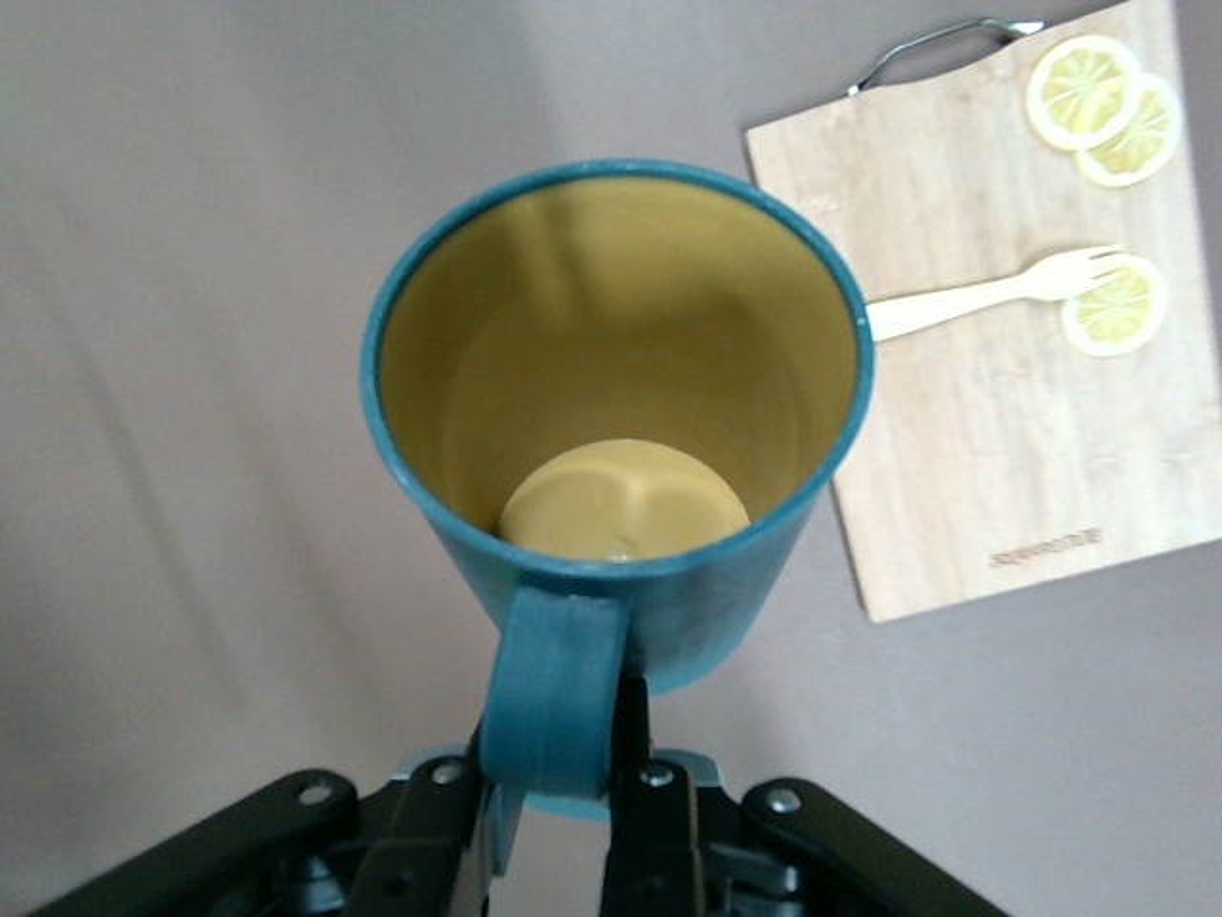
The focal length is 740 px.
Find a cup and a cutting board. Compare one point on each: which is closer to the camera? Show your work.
Cup: at (617, 358), depth ≈ 17.7 cm
Cutting board: at (1016, 459), depth ≈ 47.1 cm
Depths: 17.7 < 47.1
Closer: cup
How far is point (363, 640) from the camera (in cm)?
54.5
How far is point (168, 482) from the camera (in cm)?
52.6
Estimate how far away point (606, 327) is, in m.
0.168
